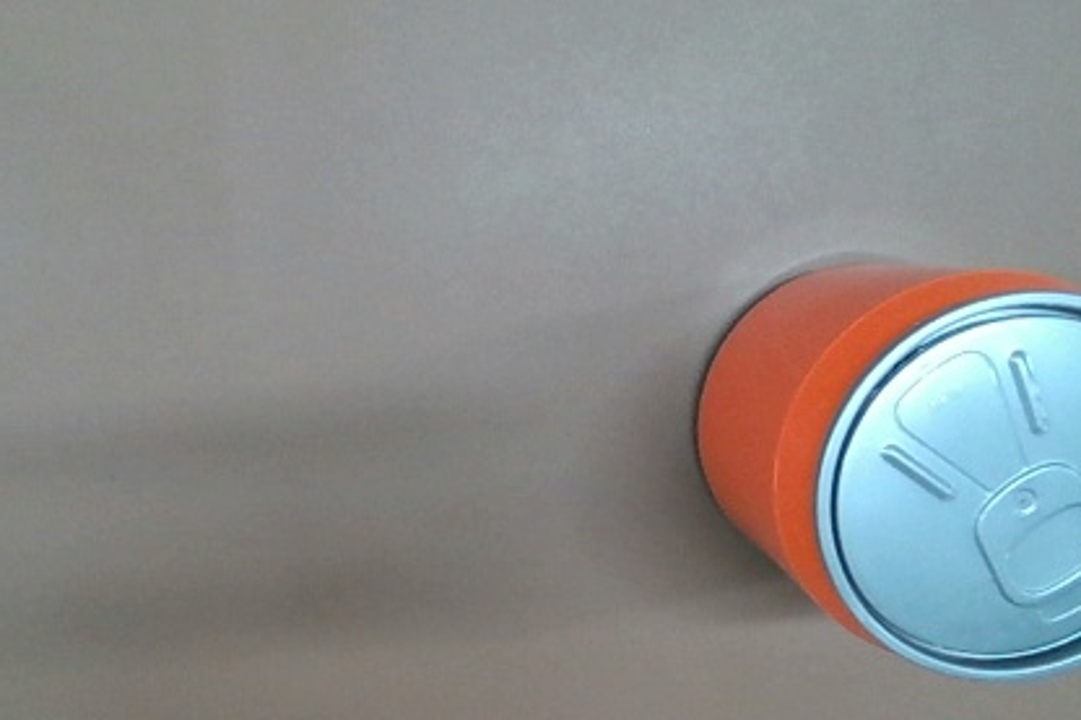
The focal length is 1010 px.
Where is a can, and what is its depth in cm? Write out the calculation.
Location: (975, 458)
Edge pixels: (871, 640), (1043, 276)
Apparent span = sqrt((1043 - 871)^2 + (640 - 276)^2) = 403 px
Physical span: about 16.2 cm
Depth = focal length * physical span / apparent span = 1010 * 16.2 / 403 = 40.6 cm
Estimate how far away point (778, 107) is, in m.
0.564
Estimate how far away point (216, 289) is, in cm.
59.8
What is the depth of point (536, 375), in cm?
60.4
